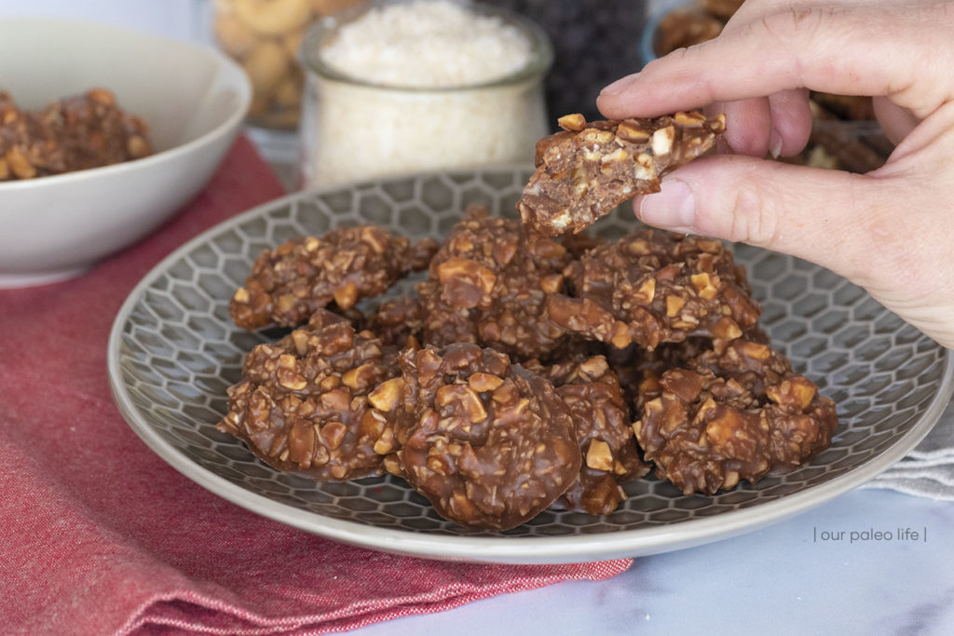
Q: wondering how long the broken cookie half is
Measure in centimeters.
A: 5.6 centimetres
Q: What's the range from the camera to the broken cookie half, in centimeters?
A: 36.3 centimetres
